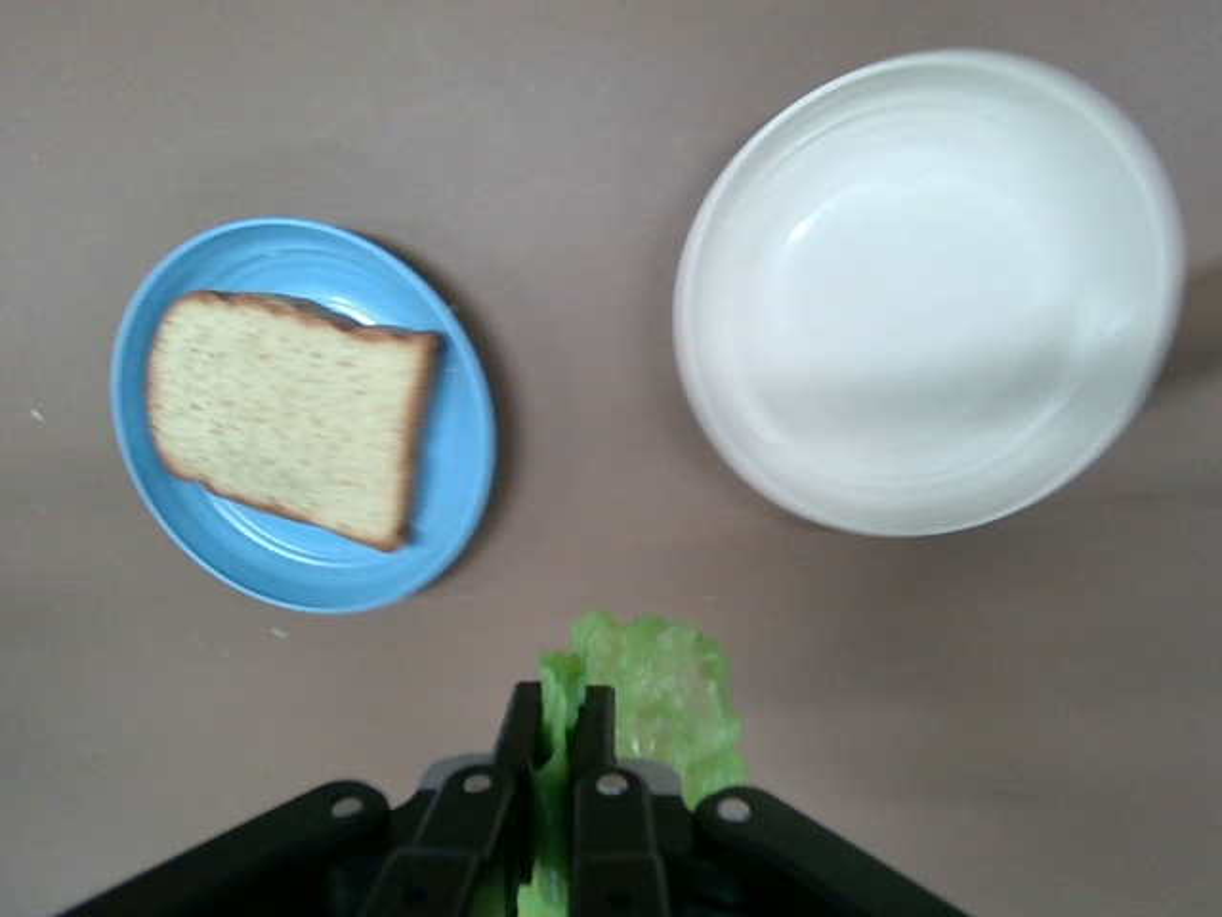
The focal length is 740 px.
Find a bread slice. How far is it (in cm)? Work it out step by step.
Pixel: (287, 405)
Endpoints: (150, 377), (419, 444)
Span in the image = √((419 - 150)² + (444 - 377)²) = 277 px
True span ≈ 14.2 cm
Depth = focal length × true span / span in the image = 740 × 14.2 / 277 = 37.9 cm
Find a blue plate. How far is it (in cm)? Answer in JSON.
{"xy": [281, 562], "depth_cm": 40.0}
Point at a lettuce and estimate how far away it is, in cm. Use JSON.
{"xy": [669, 673], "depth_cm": 18.4}
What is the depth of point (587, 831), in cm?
10.5
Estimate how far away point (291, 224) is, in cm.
33.4
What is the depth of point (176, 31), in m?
0.350
